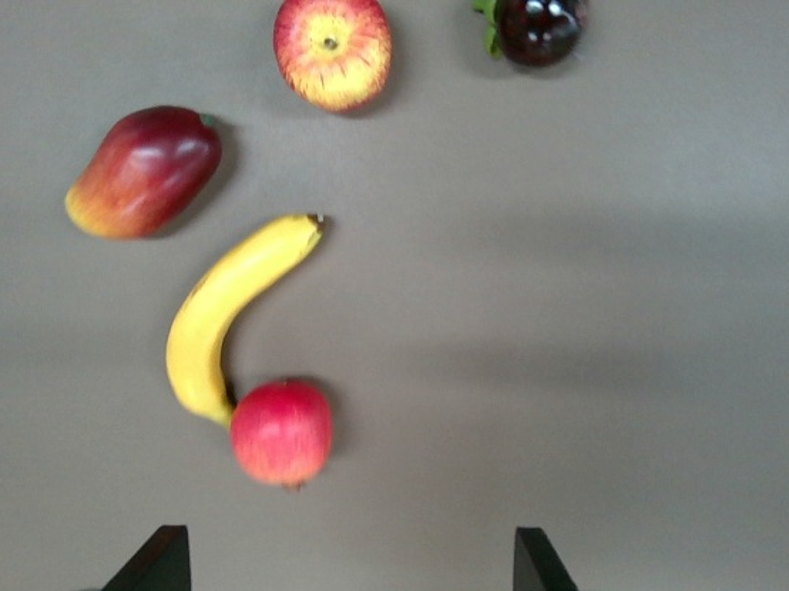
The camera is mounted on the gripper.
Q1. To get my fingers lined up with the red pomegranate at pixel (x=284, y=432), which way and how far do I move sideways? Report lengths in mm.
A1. 64 millimeters to the left

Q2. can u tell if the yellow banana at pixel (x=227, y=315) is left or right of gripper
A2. left

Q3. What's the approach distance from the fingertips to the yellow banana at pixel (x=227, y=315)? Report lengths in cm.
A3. around 25.1 centimeters

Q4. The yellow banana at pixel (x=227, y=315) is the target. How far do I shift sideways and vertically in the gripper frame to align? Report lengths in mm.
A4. 108 millimeters to the left and 65 millimeters up

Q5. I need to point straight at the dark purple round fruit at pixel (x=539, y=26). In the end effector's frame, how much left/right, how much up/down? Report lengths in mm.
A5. 101 millimeters to the right and 239 millimeters up

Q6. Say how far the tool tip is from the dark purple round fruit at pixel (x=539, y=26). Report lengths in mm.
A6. around 318 millimeters

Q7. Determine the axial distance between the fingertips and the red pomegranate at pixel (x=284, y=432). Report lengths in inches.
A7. around 9.2 inches

